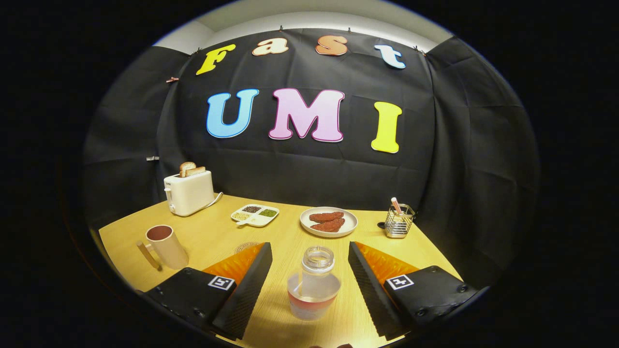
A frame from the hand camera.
[request] In this picture, how far from the camera is the plate at pixel (329, 222)? I need it in centimetres.
[reply] It's roughly 51.2 centimetres from the lens.
[request] what is distance of the wooden table at pixel (285, 232) to the camera
I need it in centimetres.
[reply] The depth is 45.5 centimetres.
[request] Estimate the camera's range to pixel (215, 189). I need it in centimetres.
[reply] I'd say 76.7 centimetres.
[request] How far back from the lens is pixel (219, 112)? I need it in centimetres.
[reply] I'd estimate 68.5 centimetres.
